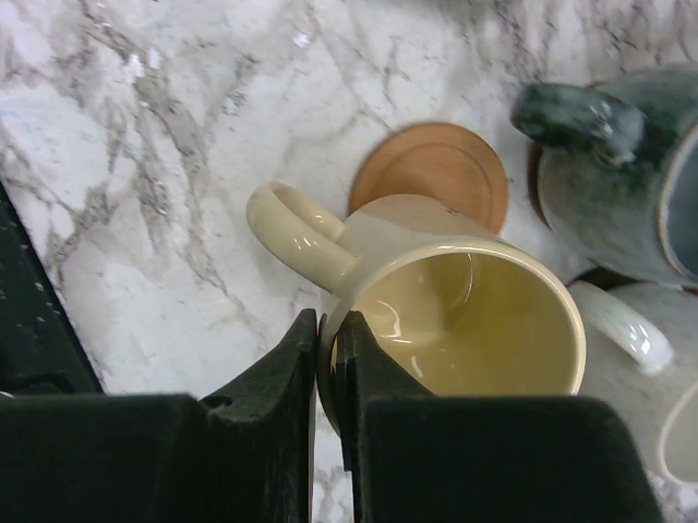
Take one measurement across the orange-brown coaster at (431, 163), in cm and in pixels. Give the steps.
True size ≈ 8.1 cm
Edge pixels: (363, 162), (507, 182)
Apparent size = √((507 − 363)² + (182 − 162)²) = 145 px
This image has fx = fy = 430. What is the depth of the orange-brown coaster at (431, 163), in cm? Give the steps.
Distance from the camera = focal length × true size / apparent size = 430 × 8.1 / 145 = 24.0 cm
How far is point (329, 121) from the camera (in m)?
0.21
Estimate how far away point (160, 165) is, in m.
0.21
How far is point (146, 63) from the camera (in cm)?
19.3
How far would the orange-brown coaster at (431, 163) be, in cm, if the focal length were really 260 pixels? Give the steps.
Distance from the camera = focal length × true size / apparent size = 260 × 8.1 / 145 = 14.5 cm
